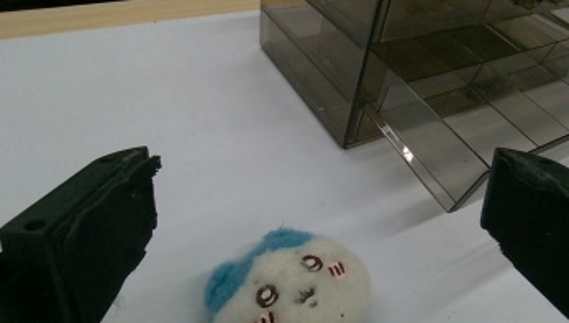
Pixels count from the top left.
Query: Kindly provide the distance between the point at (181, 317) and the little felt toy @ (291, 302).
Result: 2.2 inches
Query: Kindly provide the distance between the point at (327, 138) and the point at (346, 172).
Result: 1.2 inches
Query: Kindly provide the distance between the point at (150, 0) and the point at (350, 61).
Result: 11.6 inches
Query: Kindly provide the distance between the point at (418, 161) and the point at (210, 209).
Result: 4.2 inches
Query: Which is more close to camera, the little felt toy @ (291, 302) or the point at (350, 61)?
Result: The little felt toy @ (291, 302)
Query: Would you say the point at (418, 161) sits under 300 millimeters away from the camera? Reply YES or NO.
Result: YES
